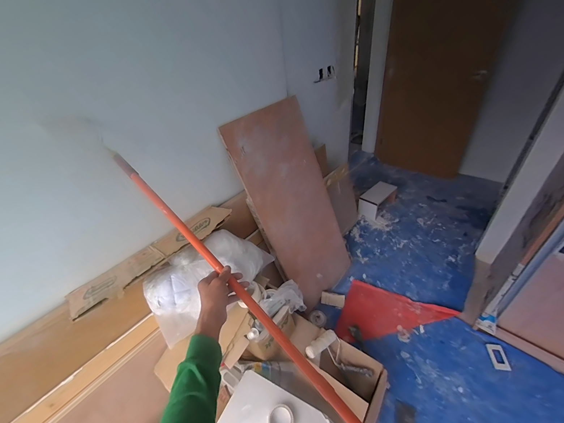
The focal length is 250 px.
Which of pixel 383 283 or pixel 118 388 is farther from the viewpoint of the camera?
pixel 383 283

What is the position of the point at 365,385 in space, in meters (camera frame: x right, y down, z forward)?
(0.390, 0.815, 1.155)

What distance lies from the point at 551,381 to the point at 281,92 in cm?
207.5

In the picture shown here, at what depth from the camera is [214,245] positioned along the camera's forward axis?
1.05 m

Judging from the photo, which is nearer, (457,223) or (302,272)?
(302,272)

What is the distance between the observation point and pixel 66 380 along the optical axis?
36.72 inches

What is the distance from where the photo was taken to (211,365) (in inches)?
15.79

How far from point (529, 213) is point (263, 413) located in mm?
1741

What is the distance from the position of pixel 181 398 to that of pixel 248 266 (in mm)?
744

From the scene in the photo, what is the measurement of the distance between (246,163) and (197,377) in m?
1.02

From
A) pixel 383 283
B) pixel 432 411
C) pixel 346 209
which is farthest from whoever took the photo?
pixel 346 209

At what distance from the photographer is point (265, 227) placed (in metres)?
1.38

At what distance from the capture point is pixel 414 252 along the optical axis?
1970 mm

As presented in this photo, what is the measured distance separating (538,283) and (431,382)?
2.349ft

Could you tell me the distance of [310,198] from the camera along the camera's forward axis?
5.128 ft

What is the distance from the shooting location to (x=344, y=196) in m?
2.08

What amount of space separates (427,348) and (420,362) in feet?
0.34

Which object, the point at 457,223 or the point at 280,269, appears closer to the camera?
the point at 280,269

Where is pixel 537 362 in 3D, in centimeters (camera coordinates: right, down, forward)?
(134.7, 79.5, 129.8)

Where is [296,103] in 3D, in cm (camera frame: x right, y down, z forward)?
(8.0, -60.3, 137.7)

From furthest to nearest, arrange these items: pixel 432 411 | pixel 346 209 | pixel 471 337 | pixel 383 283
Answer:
pixel 346 209 > pixel 383 283 > pixel 471 337 > pixel 432 411

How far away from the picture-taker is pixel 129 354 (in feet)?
3.53

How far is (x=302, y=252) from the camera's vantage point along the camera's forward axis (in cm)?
159.9
